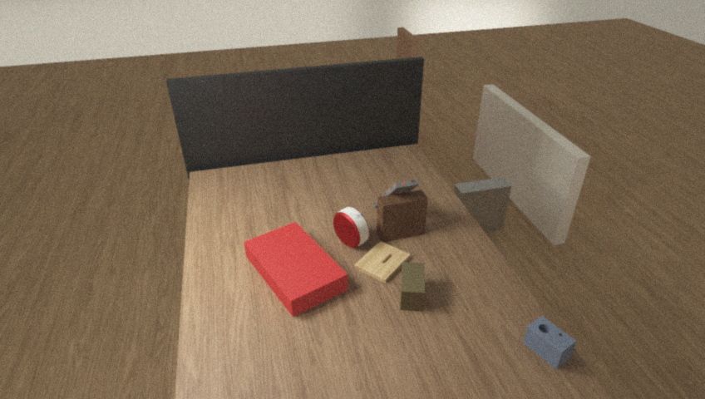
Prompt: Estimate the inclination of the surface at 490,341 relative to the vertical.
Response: 90°

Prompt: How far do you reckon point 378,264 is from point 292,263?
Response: 17.7 cm

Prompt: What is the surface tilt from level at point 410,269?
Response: 0°

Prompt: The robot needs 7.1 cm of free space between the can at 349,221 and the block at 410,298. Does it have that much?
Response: yes

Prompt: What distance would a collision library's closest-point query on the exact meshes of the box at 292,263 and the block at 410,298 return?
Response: 10.2 cm

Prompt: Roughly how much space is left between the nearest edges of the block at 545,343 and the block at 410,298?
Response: 17.9 cm

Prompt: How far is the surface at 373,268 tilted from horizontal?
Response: 1°

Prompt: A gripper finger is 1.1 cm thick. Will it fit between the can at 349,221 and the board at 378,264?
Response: yes

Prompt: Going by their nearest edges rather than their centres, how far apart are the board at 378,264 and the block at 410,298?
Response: 2.0 cm

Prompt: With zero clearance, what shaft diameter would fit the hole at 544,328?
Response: 1.9 cm

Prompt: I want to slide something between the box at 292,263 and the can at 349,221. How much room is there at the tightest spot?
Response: 6.4 cm

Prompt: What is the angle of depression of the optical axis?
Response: 34°

